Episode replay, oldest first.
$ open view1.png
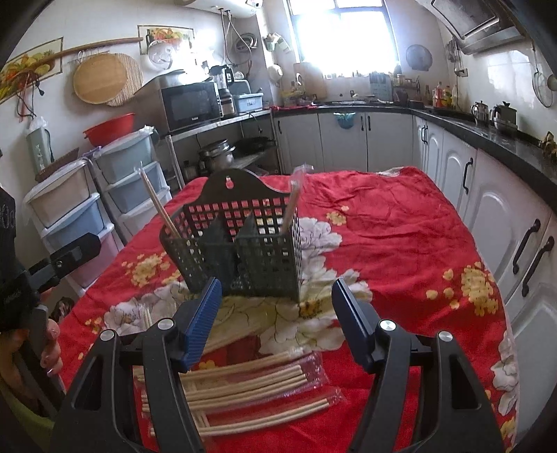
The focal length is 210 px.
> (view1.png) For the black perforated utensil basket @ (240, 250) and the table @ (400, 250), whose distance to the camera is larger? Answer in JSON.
{"estimate": "table"}
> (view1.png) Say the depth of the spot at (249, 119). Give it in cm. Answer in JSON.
{"estimate_cm": 189.5}
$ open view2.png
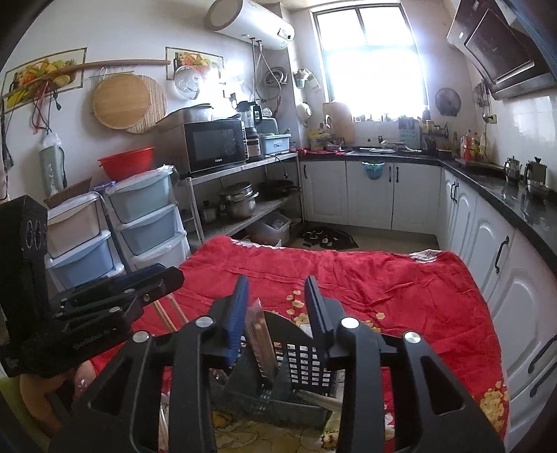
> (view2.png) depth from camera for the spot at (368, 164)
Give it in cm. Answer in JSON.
{"estimate_cm": 150.9}
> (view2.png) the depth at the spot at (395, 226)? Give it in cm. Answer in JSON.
{"estimate_cm": 167.2}
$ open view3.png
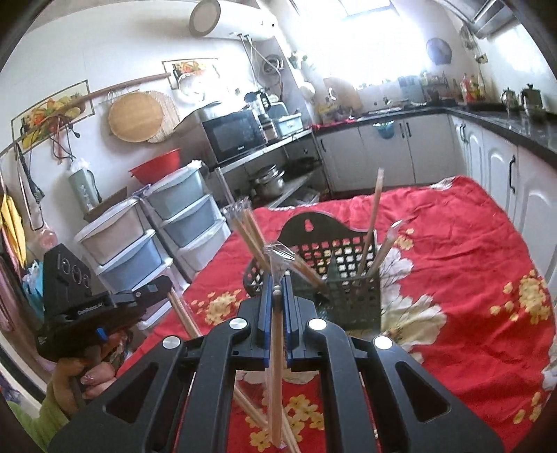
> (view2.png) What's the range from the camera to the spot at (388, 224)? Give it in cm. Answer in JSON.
{"estimate_cm": 170.1}
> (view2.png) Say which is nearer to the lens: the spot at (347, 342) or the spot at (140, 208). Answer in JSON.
{"estimate": "spot at (347, 342)"}
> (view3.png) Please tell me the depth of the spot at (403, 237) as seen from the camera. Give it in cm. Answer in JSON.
{"estimate_cm": 38.4}
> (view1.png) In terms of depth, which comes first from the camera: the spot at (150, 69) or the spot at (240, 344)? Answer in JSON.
{"estimate": "spot at (240, 344)"}
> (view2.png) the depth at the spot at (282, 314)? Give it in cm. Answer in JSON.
{"estimate_cm": 39.5}
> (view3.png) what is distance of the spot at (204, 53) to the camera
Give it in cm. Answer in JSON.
{"estimate_cm": 132.3}
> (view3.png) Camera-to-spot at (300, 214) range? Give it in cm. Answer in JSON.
{"estimate_cm": 28.8}
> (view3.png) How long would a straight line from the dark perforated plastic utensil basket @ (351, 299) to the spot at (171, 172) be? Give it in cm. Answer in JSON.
{"estimate_cm": 95.4}
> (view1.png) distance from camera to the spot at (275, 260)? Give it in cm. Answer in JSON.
{"estimate_cm": 24.0}
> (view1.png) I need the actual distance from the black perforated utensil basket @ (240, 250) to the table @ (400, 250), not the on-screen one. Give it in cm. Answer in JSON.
{"estimate_cm": 24.2}
